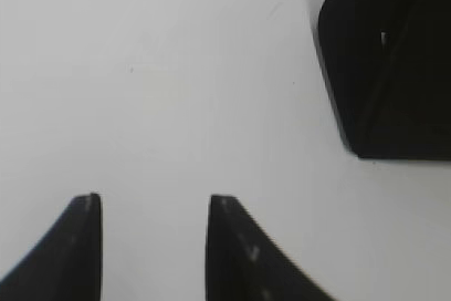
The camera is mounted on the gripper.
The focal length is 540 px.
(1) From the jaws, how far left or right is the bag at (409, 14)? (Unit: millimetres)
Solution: right: 152 millimetres
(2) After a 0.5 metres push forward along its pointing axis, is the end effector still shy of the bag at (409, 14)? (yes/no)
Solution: no
